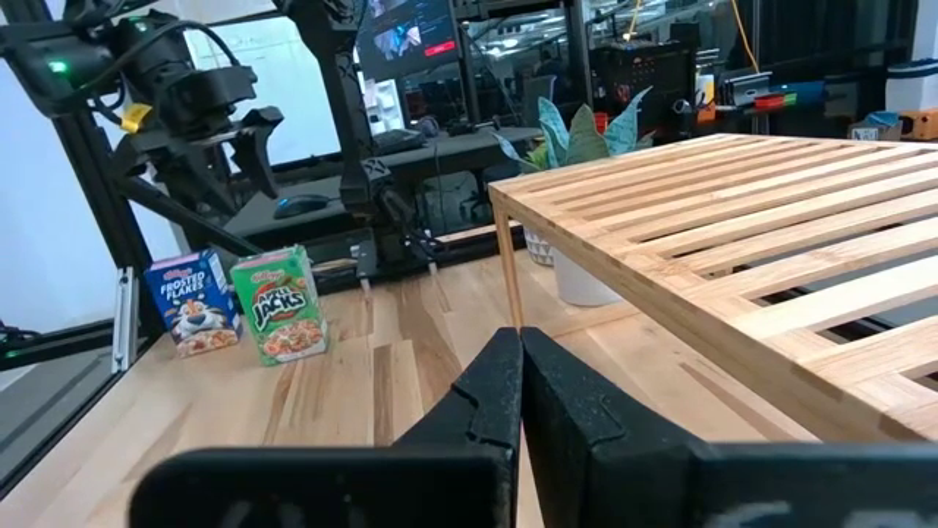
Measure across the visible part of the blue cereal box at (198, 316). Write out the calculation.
Real span: about 12.2 cm
Edges: (179, 259), (210, 349)
Span in pixels = sqrt((210 - 179)^2 + (349 - 259)^2) = 95 px
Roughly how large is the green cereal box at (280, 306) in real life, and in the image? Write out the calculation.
Real span: about 12.8 cm
Edges: (265, 254), (295, 359)
Span in pixels = sqrt((295 - 265)^2 + (359 - 254)^2) = 109 px
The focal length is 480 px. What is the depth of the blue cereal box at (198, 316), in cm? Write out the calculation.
Distance from the camera = focal length * real span / span in pixels = 480 * 12.2 / 95 = 61.6 cm
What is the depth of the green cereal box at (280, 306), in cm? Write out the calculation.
Distance from the camera = focal length * real span / span in pixels = 480 * 12.8 / 109 = 56.4 cm
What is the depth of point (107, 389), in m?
0.571
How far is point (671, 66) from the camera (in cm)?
262.8
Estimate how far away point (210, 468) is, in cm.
3.4
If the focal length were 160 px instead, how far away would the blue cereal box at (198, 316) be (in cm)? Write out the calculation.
Distance from the camera = focal length * real span / span in pixels = 160 * 12.2 / 95 = 20.5 cm
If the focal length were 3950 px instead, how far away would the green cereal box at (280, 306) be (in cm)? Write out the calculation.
Distance from the camera = focal length * real span / span in pixels = 3950 * 12.8 / 109 = 463.9 cm
